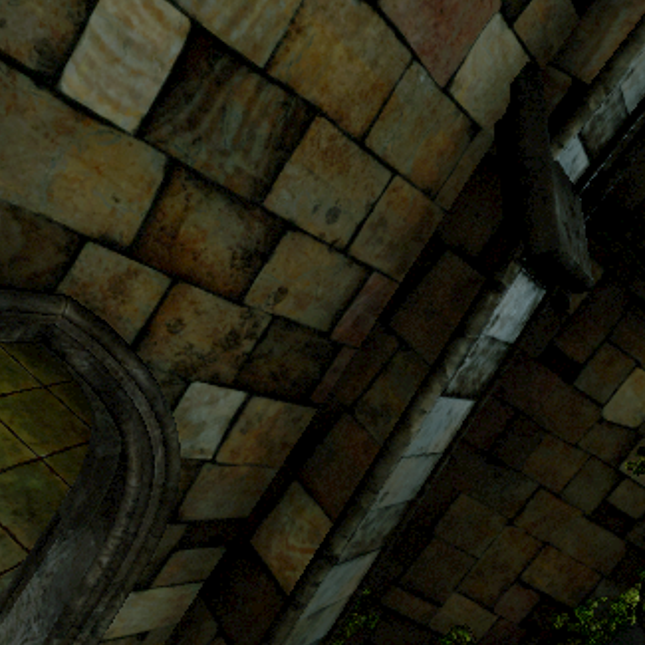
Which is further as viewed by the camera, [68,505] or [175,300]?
[68,505]

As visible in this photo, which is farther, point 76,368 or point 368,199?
point 368,199

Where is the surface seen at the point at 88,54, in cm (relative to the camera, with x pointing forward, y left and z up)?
(221, 77, 88)

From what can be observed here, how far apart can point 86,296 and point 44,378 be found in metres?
7.48

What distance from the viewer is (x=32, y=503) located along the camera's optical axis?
23.4 feet

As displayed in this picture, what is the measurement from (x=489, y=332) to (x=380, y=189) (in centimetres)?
99

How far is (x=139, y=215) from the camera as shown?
2504 mm

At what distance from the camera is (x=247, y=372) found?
10.4 feet

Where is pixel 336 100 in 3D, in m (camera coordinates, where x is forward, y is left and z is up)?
(2.66, -0.06, 0.89)

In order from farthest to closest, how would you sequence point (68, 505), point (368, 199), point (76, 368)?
point (68, 505) > point (368, 199) > point (76, 368)

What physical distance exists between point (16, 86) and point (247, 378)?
1.59 metres

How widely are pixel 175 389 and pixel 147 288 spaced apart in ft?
1.79

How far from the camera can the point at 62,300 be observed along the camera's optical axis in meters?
2.48

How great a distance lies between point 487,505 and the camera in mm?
5473

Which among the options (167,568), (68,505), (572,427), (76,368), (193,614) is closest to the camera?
(76,368)

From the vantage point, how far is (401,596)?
5625 millimetres

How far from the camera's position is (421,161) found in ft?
10.2

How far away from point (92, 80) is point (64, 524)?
2279 millimetres

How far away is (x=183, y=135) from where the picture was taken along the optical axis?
8.01ft

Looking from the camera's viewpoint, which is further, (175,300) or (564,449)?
(564,449)

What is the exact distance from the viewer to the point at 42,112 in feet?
7.32

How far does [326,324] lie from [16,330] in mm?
1467

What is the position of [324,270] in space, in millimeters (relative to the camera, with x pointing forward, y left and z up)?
(3120, -15, 240)
